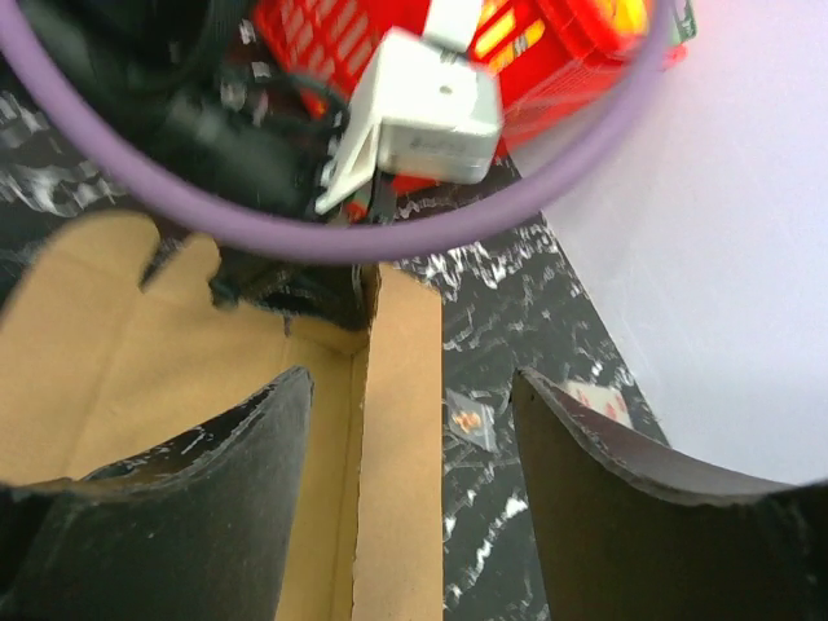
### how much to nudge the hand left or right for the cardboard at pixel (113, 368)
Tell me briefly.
16.2cm left or so.

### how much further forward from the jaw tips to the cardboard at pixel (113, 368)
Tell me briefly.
Roughly 7.1cm.

